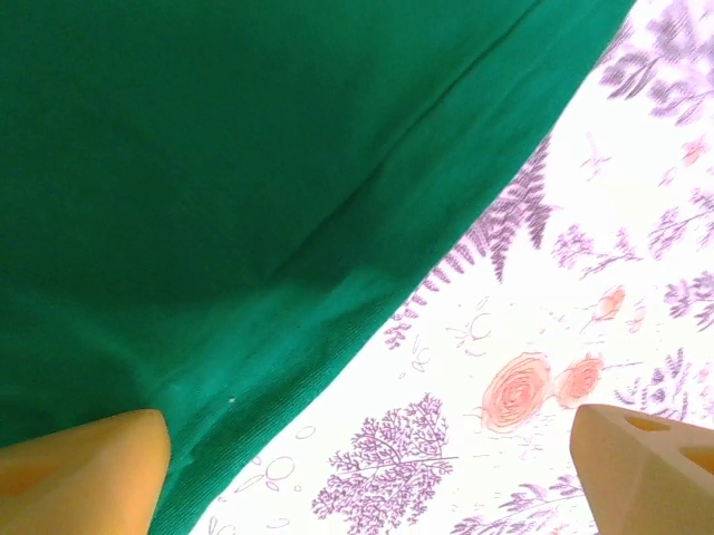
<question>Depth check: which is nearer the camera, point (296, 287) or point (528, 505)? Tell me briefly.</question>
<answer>Point (296, 287), by the look of it.</answer>
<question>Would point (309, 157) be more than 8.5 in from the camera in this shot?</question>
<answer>no</answer>
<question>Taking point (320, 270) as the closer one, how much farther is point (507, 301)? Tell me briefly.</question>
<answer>1.7 in farther.</answer>
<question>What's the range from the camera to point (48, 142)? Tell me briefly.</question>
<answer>That's 3.2 in.</answer>
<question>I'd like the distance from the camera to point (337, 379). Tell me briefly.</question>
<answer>The depth is 5.2 in.</answer>
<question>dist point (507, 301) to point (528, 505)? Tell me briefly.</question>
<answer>approx 4.7 in</answer>
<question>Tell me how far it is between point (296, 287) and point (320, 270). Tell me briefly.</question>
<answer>It comes to 0.3 in.</answer>
